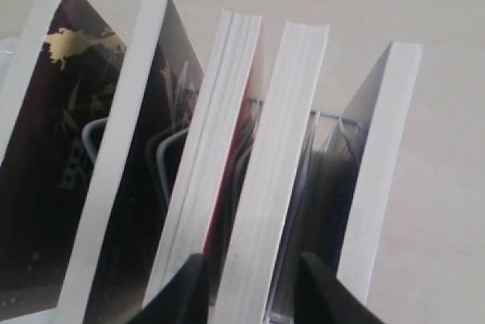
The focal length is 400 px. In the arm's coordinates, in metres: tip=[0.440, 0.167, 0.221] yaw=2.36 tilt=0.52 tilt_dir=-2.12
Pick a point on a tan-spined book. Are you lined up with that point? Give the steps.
Tan-spined book: pixel (269, 202)
Spot straight below the gripper: (260, 275)
Offset right in the image ≈ 0.003 m
Offset up in the image ≈ 0.025 m
Image right, in the arm's axes = (cos(yaw), sin(yaw)) = (cos(2.36), sin(2.36)) = (-0.710, 0.704)
Image up, in the arm's axes = (-sin(yaw), cos(yaw)) = (-0.704, -0.710)
Move = offset right × image right + offset up × image up = 0.003 × (-0.710, 0.704) + 0.025 × (-0.704, -0.710) = (-0.020, -0.016) m
New position = tip + move = (0.440, 0.167) + (-0.020, -0.016) = (0.420, 0.151) m
Distance to move = √((-0.020)² + (-0.016)²) = 0.026 m
Lined up (within 0.02 m)? 0.026 ≥ 0.02, so no
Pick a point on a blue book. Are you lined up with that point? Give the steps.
Blue book: pixel (381, 160)
Spot straight below the gripper: (260, 275)
Offset right in the image ≈ 0.043 m
Offset up in the image ≈ 0.041 m
Image right, in the arm's axes = (cos(yaw), sin(yaw)) = (cos(2.36), sin(2.36)) = (-0.710, 0.704)
Image up, in the arm's axes = (-sin(yaw), cos(yaw)) = (-0.704, -0.710)
Move = offset right × image right + offset up × image up = 0.043 × (-0.710, 0.704) + 0.041 × (-0.704, -0.710) = (-0.059, 0.001) m
New position = tip + move = (0.440, 0.167) + (-0.059, 0.001) = (0.381, 0.168) m
Distance to move = √((-0.059)² + 0.001²) = 0.059 m
Lined up (within 0.02 m)? 0.059 ≥ 0.02, so no
